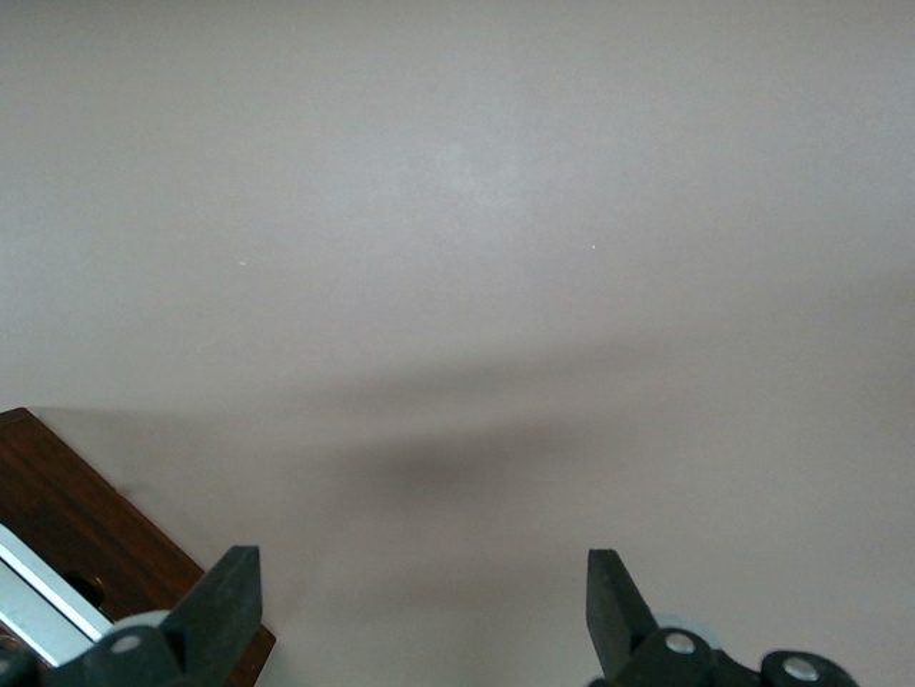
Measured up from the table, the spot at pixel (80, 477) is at 2 centimetres.
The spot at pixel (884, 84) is 0 centimetres above the table.
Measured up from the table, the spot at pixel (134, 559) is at 5 centimetres.
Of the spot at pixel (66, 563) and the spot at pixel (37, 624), the spot at pixel (37, 624) is higher.
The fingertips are 39 centimetres off the table.
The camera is 54 centimetres above the table.
